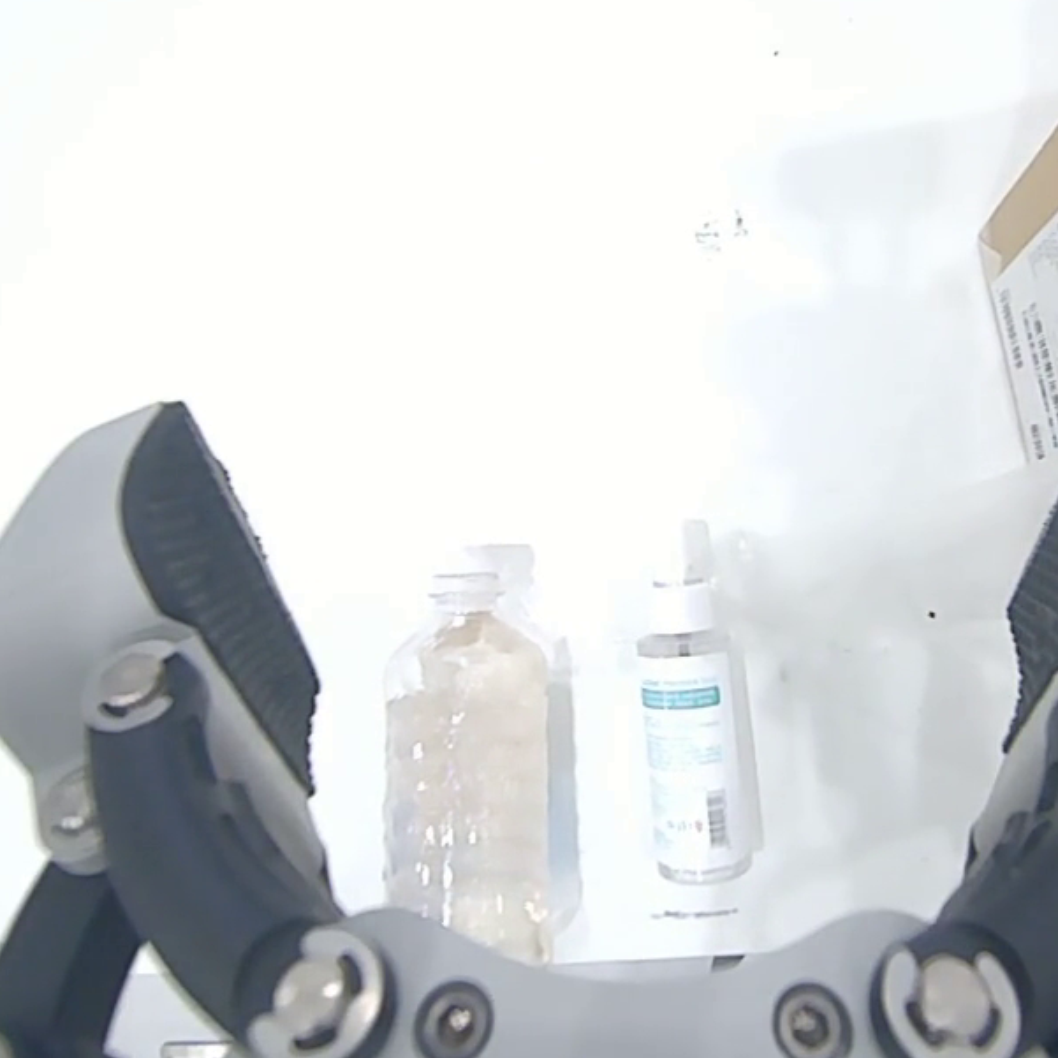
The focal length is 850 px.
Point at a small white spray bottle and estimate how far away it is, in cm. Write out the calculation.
Location: (694, 726)
Endpoints: (679, 536), (709, 889)
Span in pixels = √((709 - 679)² + (889 - 536)²) = 354 px
True span ≈ 13.7 cm
Depth = focal length · true span / span in pixels = 850 · 13.7 / 354 = 32.9 cm
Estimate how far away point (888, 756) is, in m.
0.353
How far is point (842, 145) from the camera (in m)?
0.378
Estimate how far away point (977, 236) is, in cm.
36.7
